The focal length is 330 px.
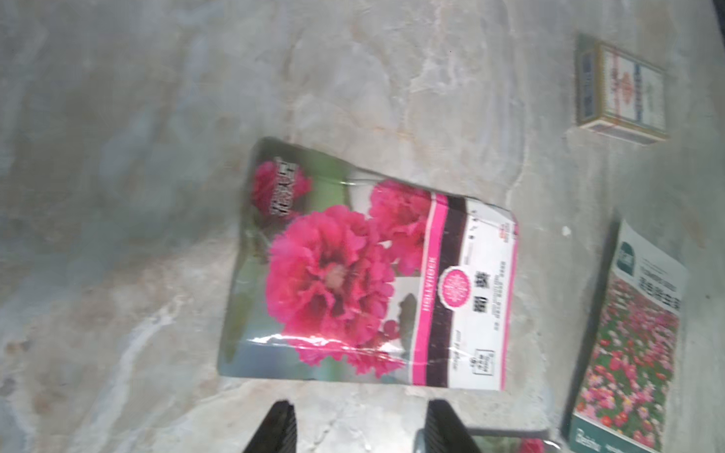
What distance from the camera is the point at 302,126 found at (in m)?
0.182

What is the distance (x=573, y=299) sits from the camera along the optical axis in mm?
248

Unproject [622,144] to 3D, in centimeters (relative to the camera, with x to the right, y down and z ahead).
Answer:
(22.2, -6.6, 28.3)

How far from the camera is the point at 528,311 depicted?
231 millimetres

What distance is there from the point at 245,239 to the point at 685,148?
1.326 feet

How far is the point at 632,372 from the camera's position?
0.267 metres

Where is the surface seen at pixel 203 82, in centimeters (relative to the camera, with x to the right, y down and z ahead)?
(-8.0, -6.8, 16.5)

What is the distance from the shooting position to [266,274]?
0.169 meters

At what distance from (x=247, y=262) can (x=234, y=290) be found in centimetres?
1.4

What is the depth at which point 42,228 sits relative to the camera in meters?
0.139

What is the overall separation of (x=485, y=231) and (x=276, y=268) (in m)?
0.137

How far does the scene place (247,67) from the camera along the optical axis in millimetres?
174

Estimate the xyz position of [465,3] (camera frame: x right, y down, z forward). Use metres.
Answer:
(0.071, -0.146, 0.230)

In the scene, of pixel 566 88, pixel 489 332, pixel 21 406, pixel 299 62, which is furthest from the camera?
pixel 566 88

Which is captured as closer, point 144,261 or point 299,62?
point 144,261

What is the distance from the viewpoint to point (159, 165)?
15.6cm

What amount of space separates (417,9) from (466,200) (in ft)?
0.398

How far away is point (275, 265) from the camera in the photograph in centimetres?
17.1

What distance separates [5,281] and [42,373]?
3.8cm

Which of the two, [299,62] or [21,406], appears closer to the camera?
[21,406]

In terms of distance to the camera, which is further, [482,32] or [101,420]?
[482,32]

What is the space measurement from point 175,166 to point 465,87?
0.603ft

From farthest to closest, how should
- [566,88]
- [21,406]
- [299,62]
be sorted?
[566,88]
[299,62]
[21,406]
